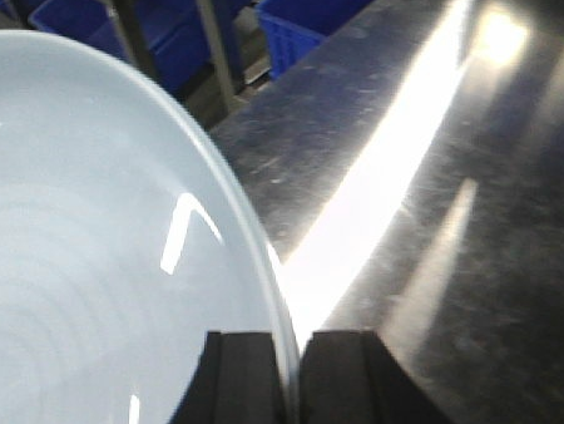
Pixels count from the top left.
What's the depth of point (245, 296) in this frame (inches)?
Around 5.7 in.
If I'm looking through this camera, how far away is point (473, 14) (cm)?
Approximately 63.4 cm.
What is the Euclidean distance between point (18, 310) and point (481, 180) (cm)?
The distance is about 39.0 cm.
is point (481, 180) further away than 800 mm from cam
no
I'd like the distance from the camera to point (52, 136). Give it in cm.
It's about 17.0 cm away.
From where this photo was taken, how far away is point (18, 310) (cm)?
17.0 cm, roughly.
